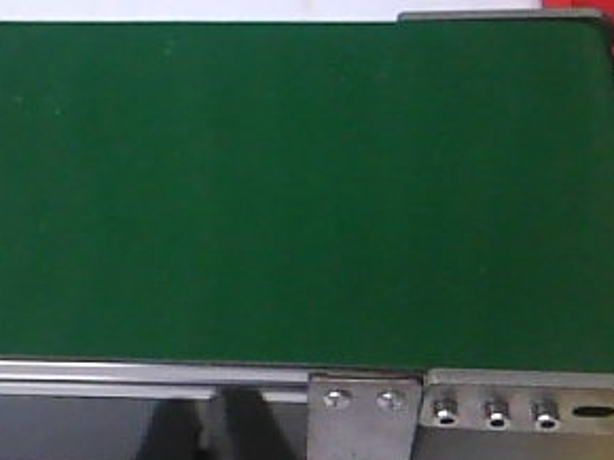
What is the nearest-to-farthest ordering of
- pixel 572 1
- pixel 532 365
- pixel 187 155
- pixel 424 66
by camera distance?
pixel 532 365 < pixel 187 155 < pixel 424 66 < pixel 572 1

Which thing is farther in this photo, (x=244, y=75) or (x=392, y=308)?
(x=244, y=75)

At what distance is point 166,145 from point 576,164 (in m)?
0.136

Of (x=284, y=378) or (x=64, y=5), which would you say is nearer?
(x=284, y=378)

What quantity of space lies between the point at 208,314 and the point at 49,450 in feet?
0.272

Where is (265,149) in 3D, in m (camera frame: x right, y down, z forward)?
(-0.014, -0.027, 0.352)

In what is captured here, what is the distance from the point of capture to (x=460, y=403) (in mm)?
306

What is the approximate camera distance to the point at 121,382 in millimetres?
307

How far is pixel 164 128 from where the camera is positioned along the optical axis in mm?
357

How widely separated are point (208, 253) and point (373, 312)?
55 millimetres

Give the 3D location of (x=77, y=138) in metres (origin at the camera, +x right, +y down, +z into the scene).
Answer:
(-0.080, -0.032, 0.353)

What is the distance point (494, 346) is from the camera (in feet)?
1.010

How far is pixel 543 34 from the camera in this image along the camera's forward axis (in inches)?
15.11

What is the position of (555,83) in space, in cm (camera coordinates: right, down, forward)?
(8.6, -5.1, 37.0)

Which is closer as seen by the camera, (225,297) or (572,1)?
(225,297)

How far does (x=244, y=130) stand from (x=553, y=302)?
11.6 cm

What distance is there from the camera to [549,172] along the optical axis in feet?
1.138

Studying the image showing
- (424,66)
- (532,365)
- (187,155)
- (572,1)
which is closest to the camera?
(532,365)

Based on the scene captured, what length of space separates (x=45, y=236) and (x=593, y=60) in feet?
0.658

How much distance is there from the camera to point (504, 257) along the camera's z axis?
0.327 meters

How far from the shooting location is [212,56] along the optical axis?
37.7 cm

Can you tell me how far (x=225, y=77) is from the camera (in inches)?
14.62

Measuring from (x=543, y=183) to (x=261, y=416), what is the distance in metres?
0.254
